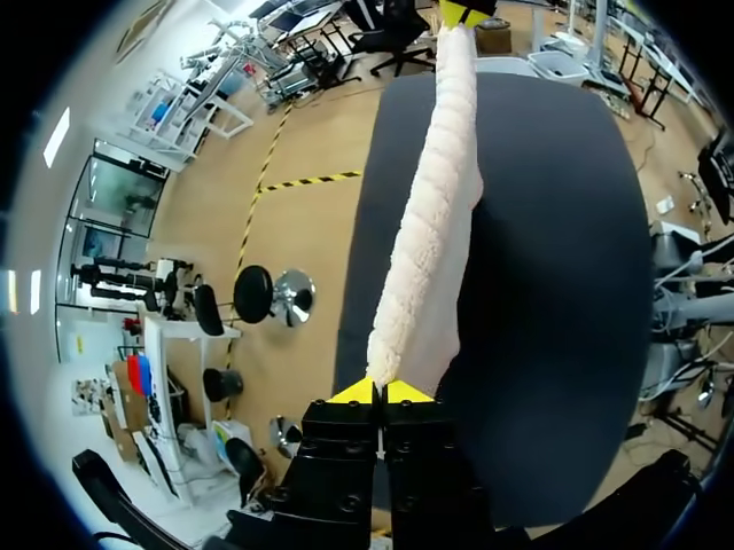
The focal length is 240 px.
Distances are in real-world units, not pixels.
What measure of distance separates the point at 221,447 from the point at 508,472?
6.260 feet

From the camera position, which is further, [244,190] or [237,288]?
[244,190]

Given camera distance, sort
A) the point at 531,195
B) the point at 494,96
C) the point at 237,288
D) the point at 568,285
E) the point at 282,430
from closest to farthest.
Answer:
1. the point at 568,285
2. the point at 531,195
3. the point at 494,96
4. the point at 237,288
5. the point at 282,430

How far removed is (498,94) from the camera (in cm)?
41.6

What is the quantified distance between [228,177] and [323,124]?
118.9 centimetres

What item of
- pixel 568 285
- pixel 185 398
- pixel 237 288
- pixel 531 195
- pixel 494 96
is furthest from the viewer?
pixel 185 398

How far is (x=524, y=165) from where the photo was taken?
0.389 meters

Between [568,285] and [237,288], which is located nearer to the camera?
[568,285]

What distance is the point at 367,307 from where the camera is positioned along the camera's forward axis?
0.474 m

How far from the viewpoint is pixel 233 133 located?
6.854 feet

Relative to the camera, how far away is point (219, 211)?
1957mm

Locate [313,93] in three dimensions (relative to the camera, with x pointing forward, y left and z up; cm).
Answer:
(170.7, 59.4, 179.9)

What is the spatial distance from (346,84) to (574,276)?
87.76 inches

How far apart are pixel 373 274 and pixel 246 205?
6.036 ft

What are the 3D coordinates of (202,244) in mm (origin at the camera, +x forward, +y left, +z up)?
(2012, 1795, 409)

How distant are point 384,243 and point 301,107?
2.137 metres

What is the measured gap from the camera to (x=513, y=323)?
0.373 meters

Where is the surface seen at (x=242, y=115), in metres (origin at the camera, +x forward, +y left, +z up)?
(1.823, 1.430, 1.805)

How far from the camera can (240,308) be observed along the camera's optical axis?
1158 millimetres

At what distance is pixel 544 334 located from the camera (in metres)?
0.349

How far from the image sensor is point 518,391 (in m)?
0.351

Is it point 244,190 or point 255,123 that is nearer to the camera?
point 244,190

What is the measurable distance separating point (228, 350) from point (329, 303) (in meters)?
1.063
